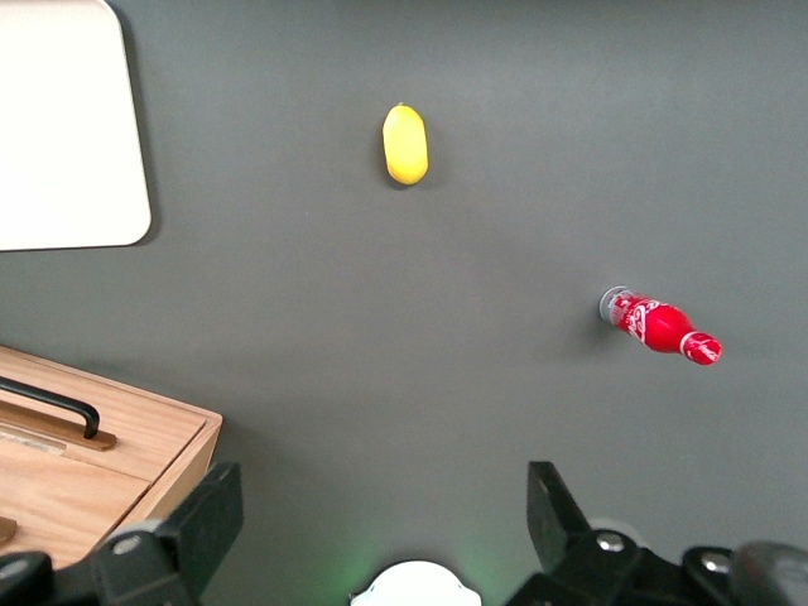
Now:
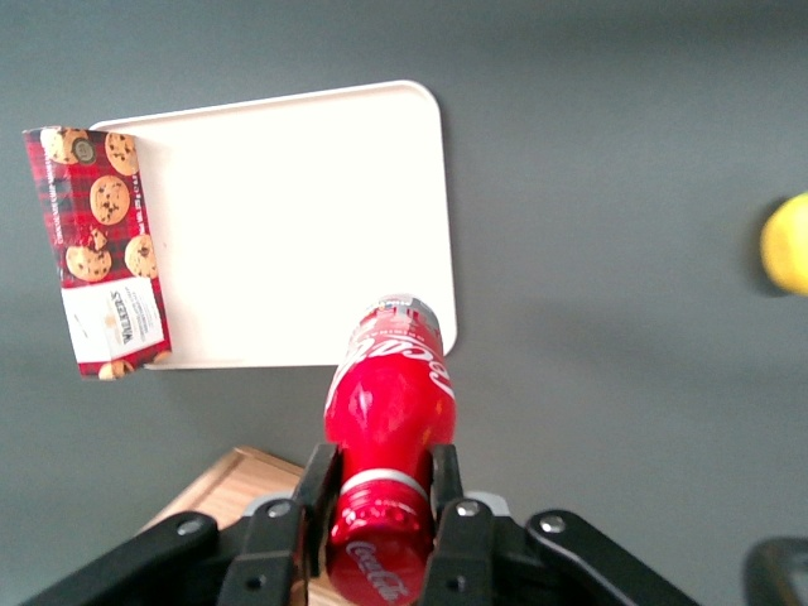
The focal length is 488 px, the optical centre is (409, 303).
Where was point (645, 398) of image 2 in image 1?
[307, 272]
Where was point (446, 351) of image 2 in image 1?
[142, 232]
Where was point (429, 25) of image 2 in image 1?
out of view
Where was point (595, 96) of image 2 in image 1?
[247, 24]
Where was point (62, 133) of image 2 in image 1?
out of view
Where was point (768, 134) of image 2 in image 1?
[374, 65]
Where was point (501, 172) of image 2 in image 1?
[178, 81]
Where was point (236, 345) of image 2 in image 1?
out of view
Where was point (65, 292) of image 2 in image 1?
out of view
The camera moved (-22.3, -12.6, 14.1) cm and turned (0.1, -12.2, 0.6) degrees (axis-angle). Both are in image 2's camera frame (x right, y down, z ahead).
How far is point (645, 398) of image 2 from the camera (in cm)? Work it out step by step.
Same point in image 1: (307, 272)
Lens distortion: small
Corrected for the turn = (307, 272) rotated by (-0.1, 12.2, -0.6) degrees = (412, 274)
Parallax in x = 412 - 645 = -233 px
Pixels from centre = 412 - 409 = 3 px
Depth = (focal length * move right - pixels from centre * move ahead) / parallax = (488 * (-22.3) - 3 * 14.1) / (-233) = (-10882.4 - 42.3) / (-233) = -10924.7 / (-233) = 46.9 cm
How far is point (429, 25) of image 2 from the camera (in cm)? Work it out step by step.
Same point in image 1: out of view, so can't triangulate
Estimated depth ≈ 41.8 cm
